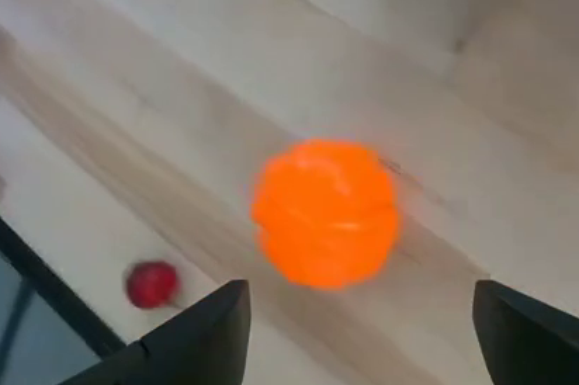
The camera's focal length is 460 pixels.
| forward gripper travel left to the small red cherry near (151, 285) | 8 centimetres. |
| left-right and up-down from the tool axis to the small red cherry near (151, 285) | Left by 9 centimetres, down by 4 centimetres. |
